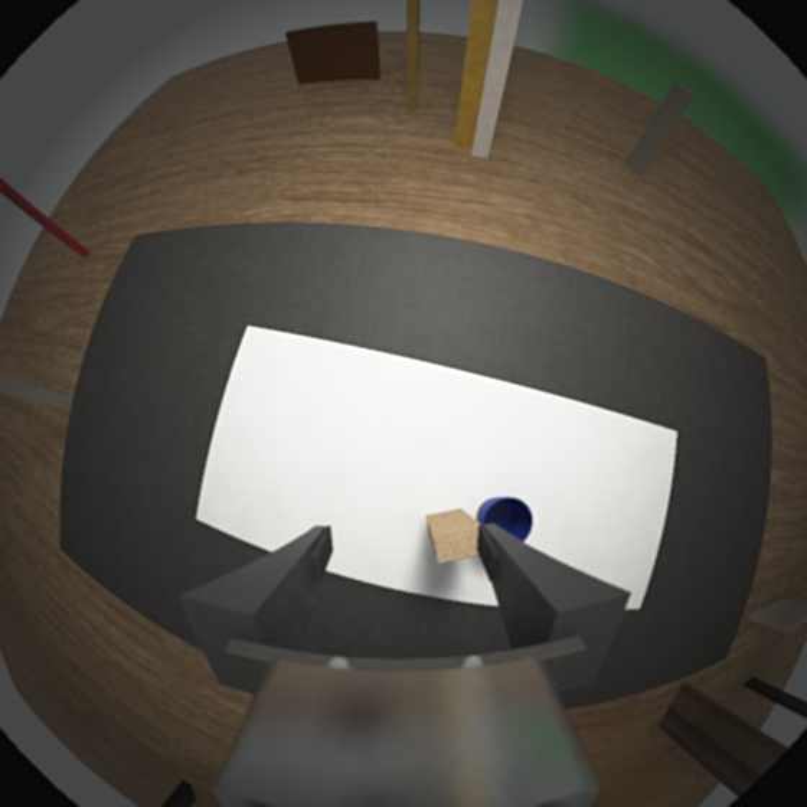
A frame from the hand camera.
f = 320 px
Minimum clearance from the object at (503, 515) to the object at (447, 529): 0.4in
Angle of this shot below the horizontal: 80°
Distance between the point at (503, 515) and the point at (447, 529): 4.5in
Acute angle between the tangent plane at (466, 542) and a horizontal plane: 0°
